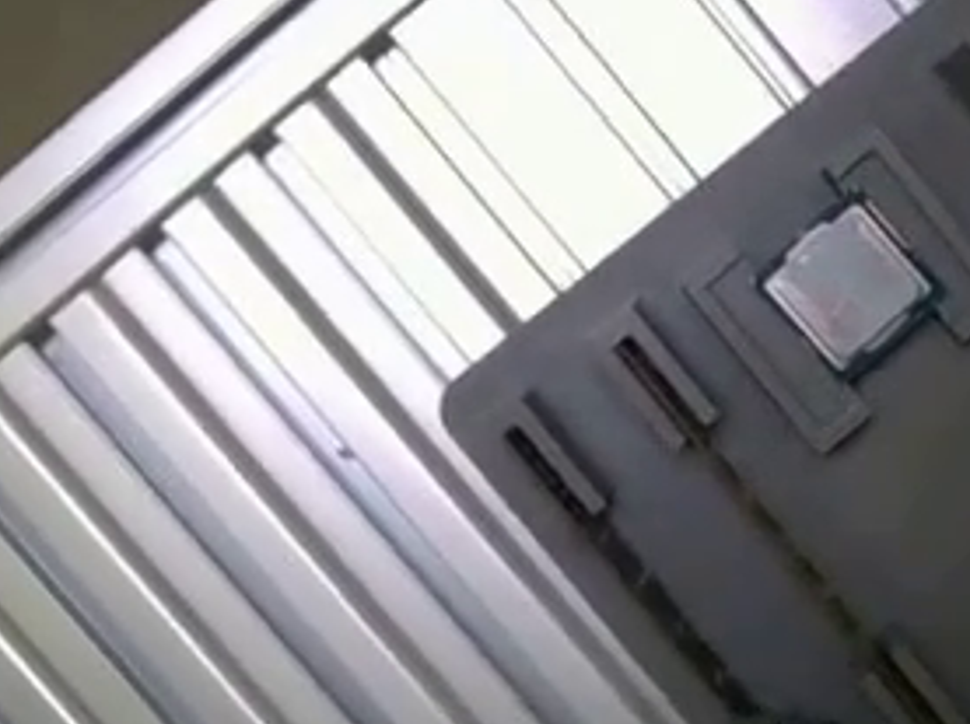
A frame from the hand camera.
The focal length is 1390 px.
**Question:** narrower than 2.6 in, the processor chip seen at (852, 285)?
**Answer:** yes

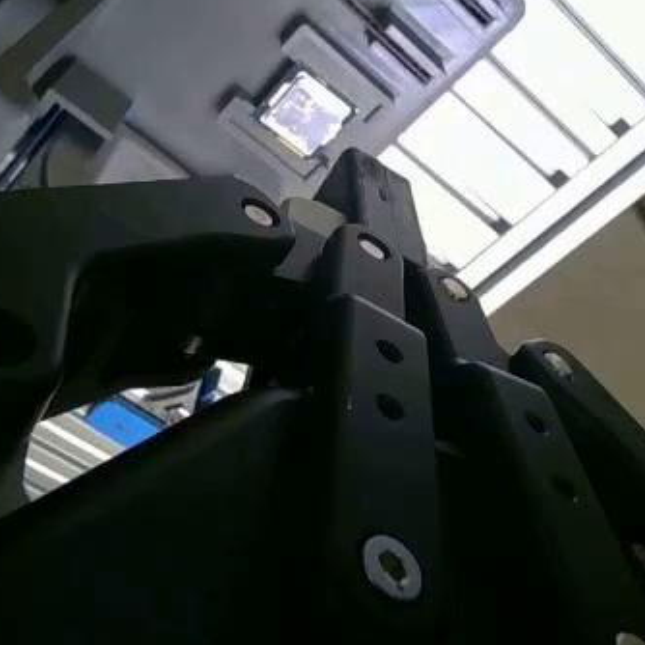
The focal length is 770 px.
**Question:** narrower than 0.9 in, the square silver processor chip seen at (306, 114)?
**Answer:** no

